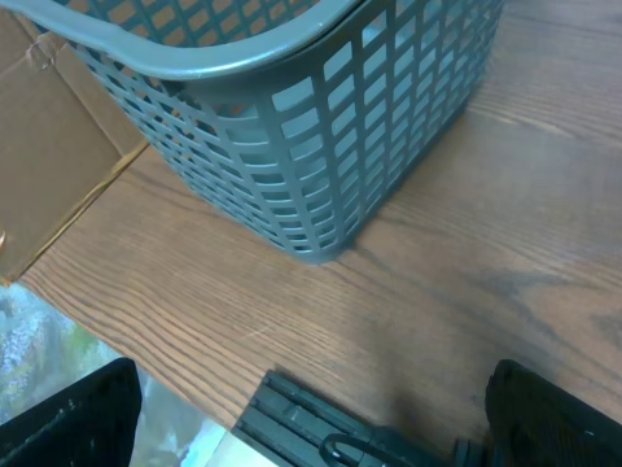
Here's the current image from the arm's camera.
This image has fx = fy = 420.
The basket at (280,143) and pixel (508,374) sit about 19.9 centimeters from each other.
From where the picture was taken, the basket at (280,143) is about 25.6 centimeters away.
In this image, the depth of pixel (290,280) is roughly 44.2 centimeters.
The camera is separated from pixel (91,83) by 51.3 centimeters.
